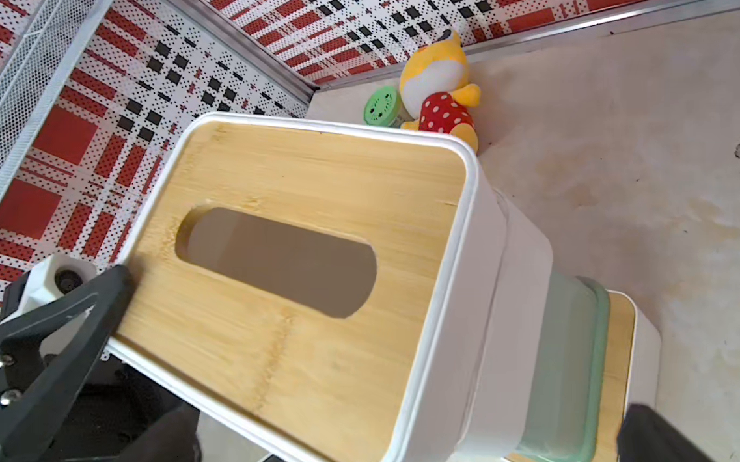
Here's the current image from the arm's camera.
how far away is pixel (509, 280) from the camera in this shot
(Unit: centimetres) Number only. 21.3
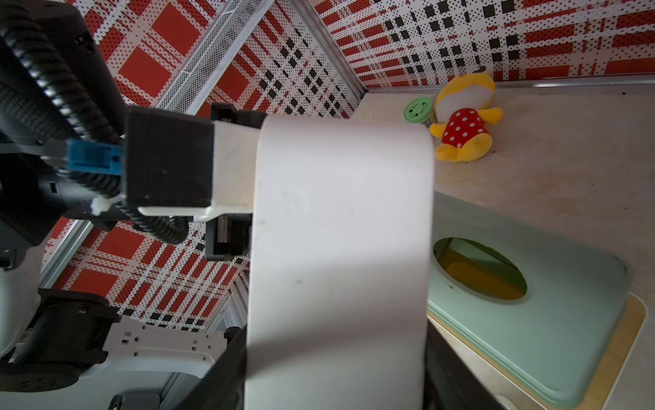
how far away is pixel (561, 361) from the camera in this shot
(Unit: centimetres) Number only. 15.7
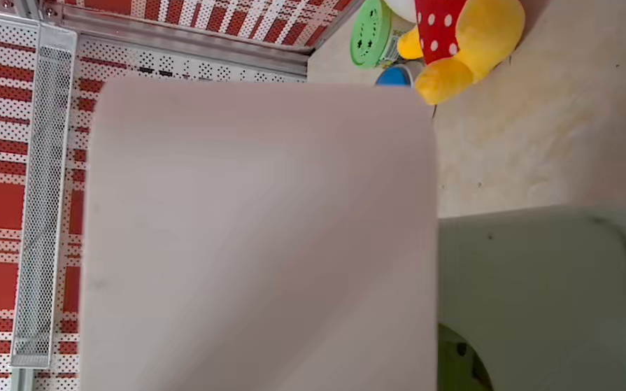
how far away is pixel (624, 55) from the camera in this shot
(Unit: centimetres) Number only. 33.6
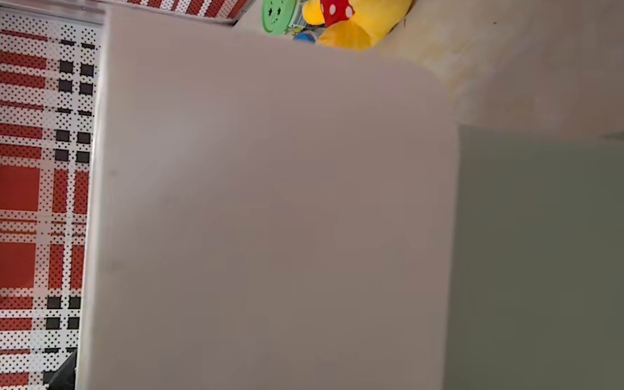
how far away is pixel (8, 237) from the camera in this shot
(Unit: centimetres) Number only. 66.0
